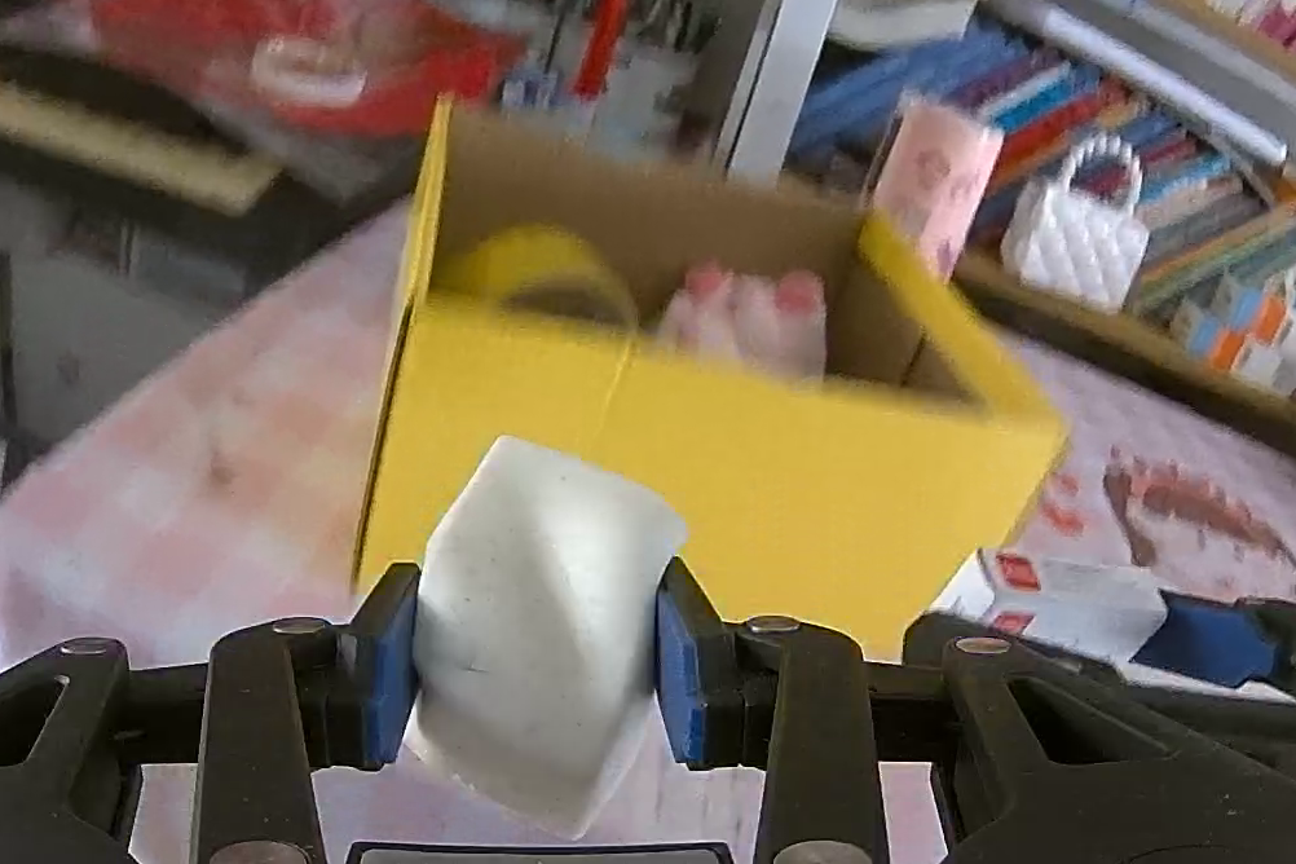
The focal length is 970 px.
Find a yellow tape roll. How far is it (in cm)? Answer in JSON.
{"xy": [543, 270], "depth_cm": 41.1}
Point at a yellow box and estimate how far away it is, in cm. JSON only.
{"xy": [838, 498], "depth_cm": 32.1}
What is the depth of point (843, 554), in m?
0.336
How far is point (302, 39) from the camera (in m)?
0.697
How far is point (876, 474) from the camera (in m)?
0.316
